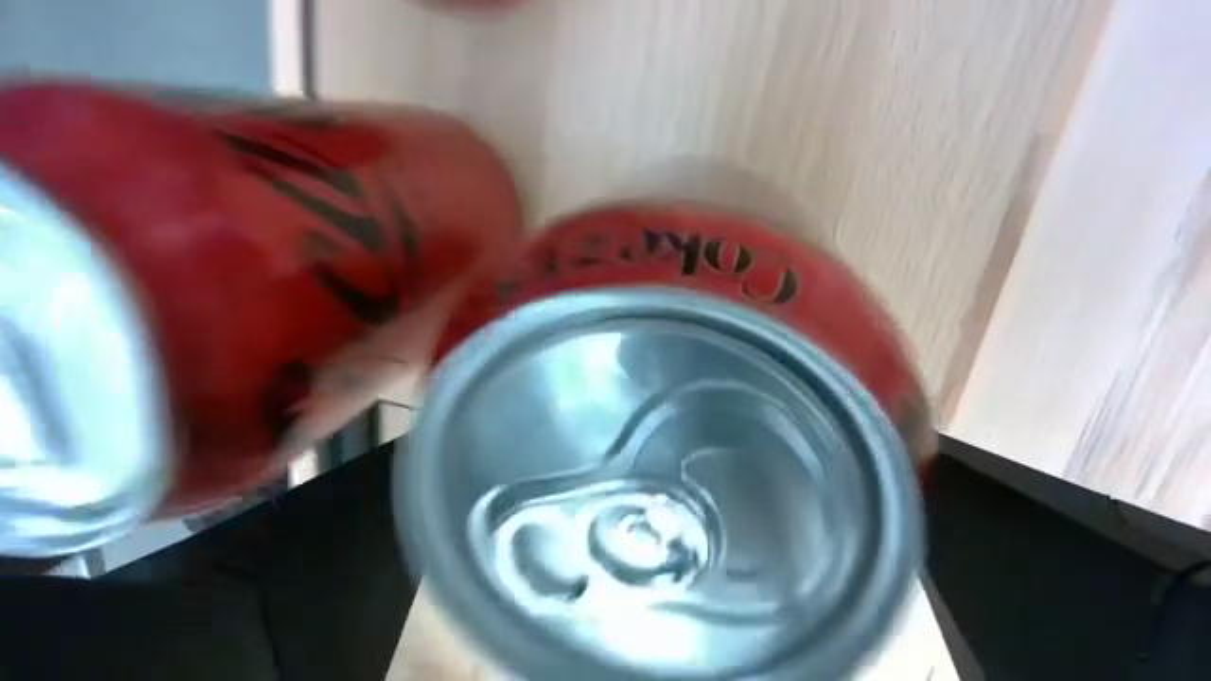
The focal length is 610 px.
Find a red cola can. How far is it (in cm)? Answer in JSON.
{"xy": [246, 243], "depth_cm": 8.6}
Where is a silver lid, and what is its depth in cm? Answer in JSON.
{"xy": [86, 451], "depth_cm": 8.1}
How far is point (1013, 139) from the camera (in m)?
0.15
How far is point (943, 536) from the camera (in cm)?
9.2
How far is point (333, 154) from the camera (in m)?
0.11
